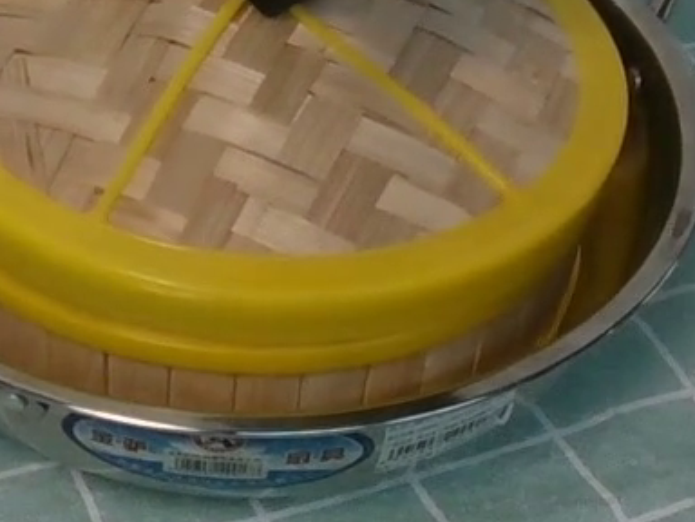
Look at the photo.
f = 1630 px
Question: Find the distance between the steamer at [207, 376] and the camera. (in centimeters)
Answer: 42.3

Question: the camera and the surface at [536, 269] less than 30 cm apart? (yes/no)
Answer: No

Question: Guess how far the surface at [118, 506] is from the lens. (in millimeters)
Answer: 466

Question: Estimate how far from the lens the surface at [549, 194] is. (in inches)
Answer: 17.6

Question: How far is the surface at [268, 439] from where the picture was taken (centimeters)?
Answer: 41.7

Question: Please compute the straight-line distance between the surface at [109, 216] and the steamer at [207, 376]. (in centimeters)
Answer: 4.9

